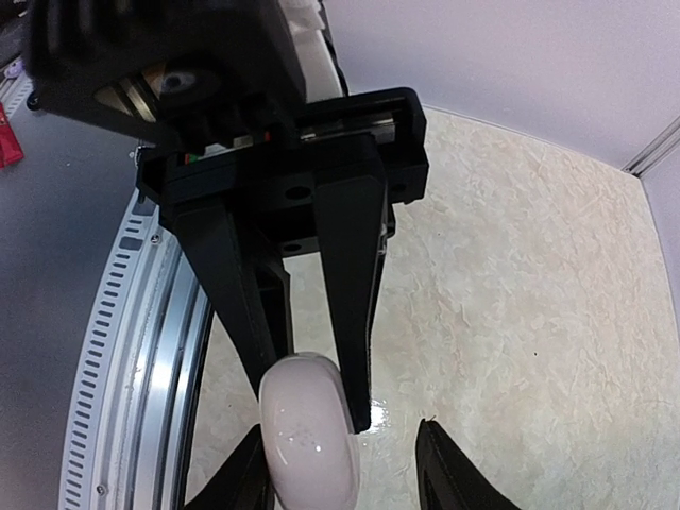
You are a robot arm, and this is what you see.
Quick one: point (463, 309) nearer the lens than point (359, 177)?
No
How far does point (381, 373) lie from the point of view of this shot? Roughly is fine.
34 centimeters from the camera.
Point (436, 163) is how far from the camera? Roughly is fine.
The depth is 46 centimeters.
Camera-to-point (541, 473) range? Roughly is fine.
Maybe 31 centimeters.
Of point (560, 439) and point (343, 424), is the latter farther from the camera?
No
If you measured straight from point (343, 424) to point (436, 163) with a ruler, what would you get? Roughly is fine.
I get 43 centimeters.
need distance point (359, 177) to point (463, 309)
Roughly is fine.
The distance is about 32 centimeters.
